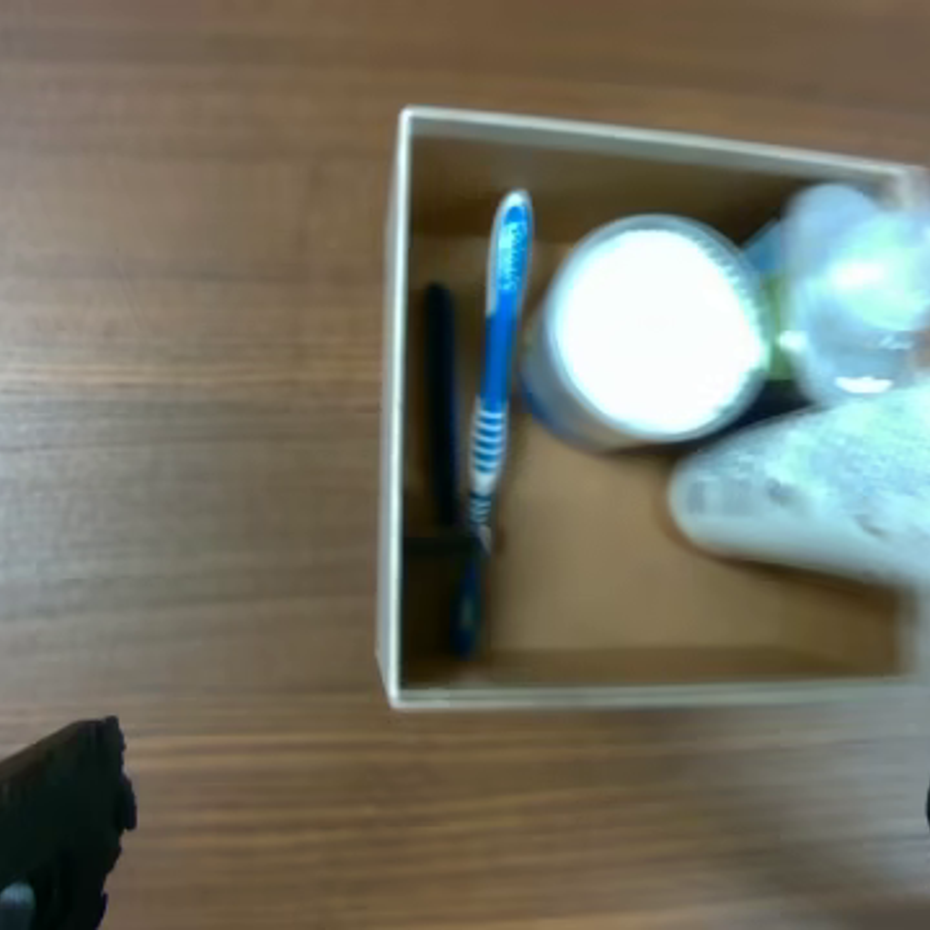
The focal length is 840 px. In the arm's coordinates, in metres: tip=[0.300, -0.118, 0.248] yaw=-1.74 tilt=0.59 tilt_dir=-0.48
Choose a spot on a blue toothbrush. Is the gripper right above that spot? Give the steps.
Blue toothbrush: pixel (512, 223)
Spot straight below the gripper: (406, 609)
Gap right in the image ≈ 0.031 m
Gap up in the image ≈ 0.144 m
Image right, in the arm's axes = (cos(yaw), sin(yaw)) = (cos(-1.74), sin(-1.74)) = (-0.168, -0.986)
Image up, in the arm's axes = (-sin(yaw), cos(yaw)) = (0.986, -0.168)
Move = gap right × image right + gap up × image up = 0.031 × (-0.168, -0.986) + 0.144 × (0.986, -0.168) = (0.137, -0.055) m
Target = tip + move = (0.300, -0.118) + (0.137, -0.055) = (0.437, -0.173) m
Length of the move = √(0.137² + (-0.055)²) = 0.148 m
Lined up (within 0.02 m)? 0.148 ≥ 0.02, so no
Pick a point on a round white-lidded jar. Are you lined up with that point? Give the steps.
Round white-lidded jar: pixel (644, 362)
Spot straight below the gripper: (406, 609)
Gap right in the image ≈ 0.075 m
Gap up in the image ≈ 0.091 m
Image right, in the arm's axes = (cos(yaw), sin(yaw)) = (cos(-1.74), sin(-1.74)) = (-0.168, -0.986)
Image up, in the arm's axes = (-sin(yaw), cos(yaw)) = (0.986, -0.168)
Move = gap right × image right + gap up × image up = 0.075 × (-0.168, -0.986) + 0.091 × (0.986, -0.168) = (0.077, -0.089) m
Target = tip + move = (0.300, -0.118) + (0.077, -0.089) = (0.377, -0.207) m
Length of the move = √(0.077² + (-0.089)²) = 0.118 m
Lined up (within 0.02 m)? 0.118 ≥ 0.02, so no
